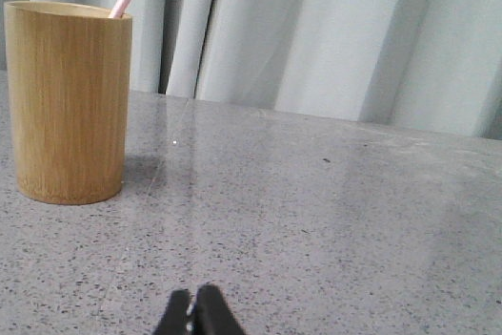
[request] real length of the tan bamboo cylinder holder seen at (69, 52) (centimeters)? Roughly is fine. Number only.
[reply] 15
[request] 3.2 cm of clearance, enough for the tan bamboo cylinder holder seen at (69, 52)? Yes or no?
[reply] No
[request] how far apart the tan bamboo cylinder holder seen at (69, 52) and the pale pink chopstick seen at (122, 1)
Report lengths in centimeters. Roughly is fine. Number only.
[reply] 7
